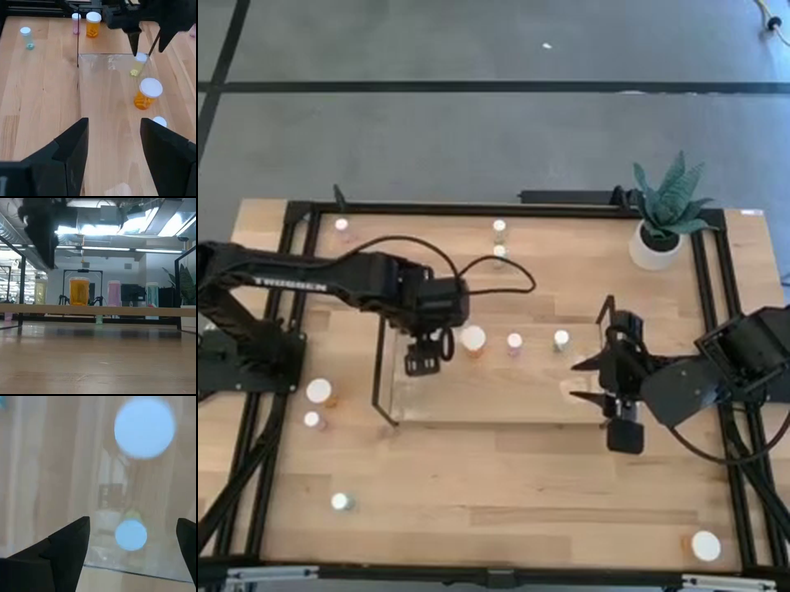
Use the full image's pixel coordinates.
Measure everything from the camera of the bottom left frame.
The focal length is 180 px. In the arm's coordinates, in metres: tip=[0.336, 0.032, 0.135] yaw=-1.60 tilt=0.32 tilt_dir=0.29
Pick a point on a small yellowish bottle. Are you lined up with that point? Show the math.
Small yellowish bottle: pixel (131, 534)
Going straight down, the gripper lands at: (135, 517)
Gap right in the image ~ -0.002 m
Gap up in the image ~ -0.014 m
Image right, in the arm's axes = (cos(yaw), sin(yaw)) = (cos(-1.60), sin(-1.60)) = (-0.029, -1.000)
Image up, in the arm's axes = (-sin(yaw), cos(yaw)) = (1.000, -0.029)
Move = gap right * image right + gap up * image up = -0.002 * (-0.029, -1.000) + (-0.014) * (1.000, -0.029) = (-0.014, 0.002) m
New position = tip + move = (0.336, 0.032) + (-0.014, 0.002) = (0.322, 0.034) m
Distance to move = sqrt((-0.014)**2 + 0.002**2) = 0.014 m
Lined up (within 0.02 m)? 0.014 < 0.02, so yes
